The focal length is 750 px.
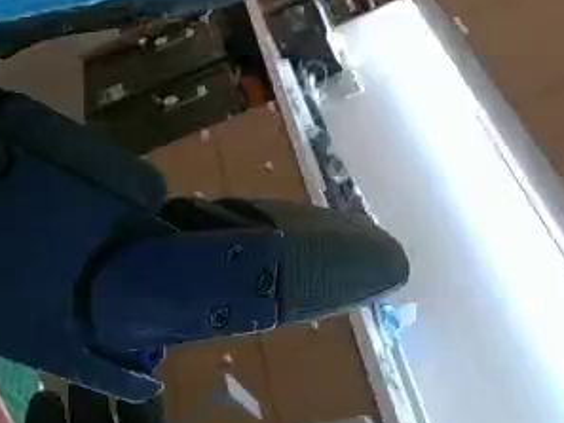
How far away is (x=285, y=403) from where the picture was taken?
2007 mm

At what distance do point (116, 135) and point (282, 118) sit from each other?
75.8cm

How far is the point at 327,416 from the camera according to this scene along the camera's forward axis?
1.940 m

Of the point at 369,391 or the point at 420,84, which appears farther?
the point at 420,84

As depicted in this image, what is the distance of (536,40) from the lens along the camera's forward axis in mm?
2629

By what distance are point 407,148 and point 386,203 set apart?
27.7cm

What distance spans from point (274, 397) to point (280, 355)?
119 mm

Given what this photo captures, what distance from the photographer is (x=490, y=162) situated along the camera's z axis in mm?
2729

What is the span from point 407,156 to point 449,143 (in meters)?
0.169

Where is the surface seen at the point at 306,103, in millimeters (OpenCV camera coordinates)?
(106, -465, 3159)

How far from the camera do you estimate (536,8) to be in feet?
8.967

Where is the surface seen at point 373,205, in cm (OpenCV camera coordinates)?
(34.2, -2.6, 280.4)

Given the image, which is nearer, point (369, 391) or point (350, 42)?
point (369, 391)

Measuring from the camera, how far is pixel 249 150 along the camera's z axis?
267.9 cm

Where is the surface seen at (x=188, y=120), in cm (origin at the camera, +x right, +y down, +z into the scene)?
(-37.0, -36.7, 296.5)

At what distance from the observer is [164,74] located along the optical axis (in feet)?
10.583

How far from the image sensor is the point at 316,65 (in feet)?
11.212

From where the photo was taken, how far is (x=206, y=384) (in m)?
2.113

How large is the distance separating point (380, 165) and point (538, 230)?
27.12 inches

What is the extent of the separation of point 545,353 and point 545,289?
0.216m
